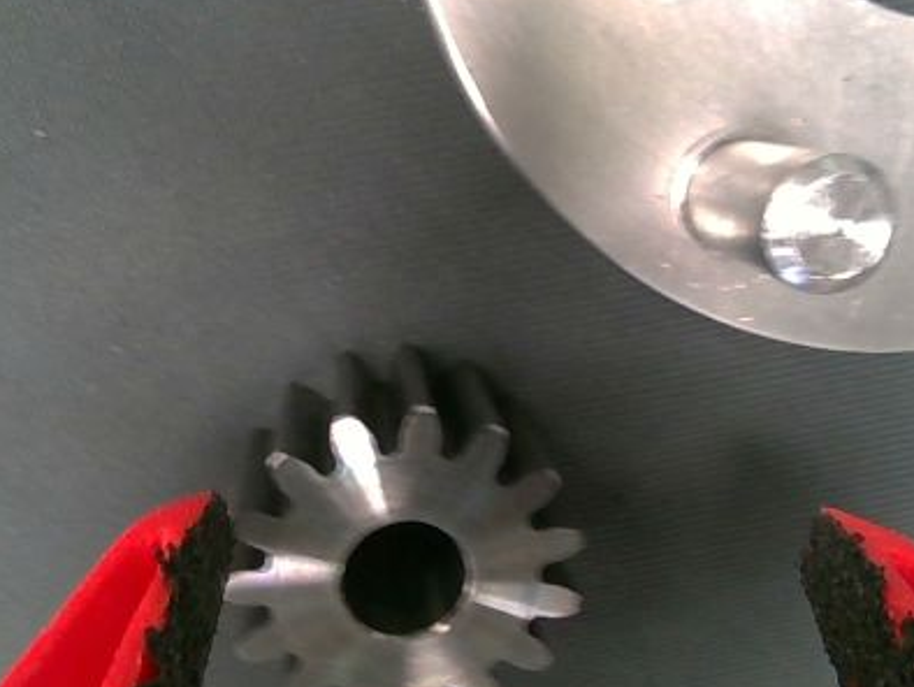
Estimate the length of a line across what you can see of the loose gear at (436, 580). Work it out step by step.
Real size ≈ 4.0 cm
Edge pixels: (272, 452), (545, 665)
Size in pixels = sqrt((545 - 272)^2 + (665 - 452)^2) = 346 px
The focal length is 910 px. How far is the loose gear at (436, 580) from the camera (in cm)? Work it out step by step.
Depth = focal length * real size / size in pixels = 910 * 4.0 / 346 = 10.5 cm
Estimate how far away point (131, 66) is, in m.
0.103
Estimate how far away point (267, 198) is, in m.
0.109
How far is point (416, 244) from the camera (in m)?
0.112
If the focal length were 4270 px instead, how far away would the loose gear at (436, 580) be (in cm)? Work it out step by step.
Depth = focal length * real size / size in pixels = 4270 * 4.0 / 346 = 49.4 cm
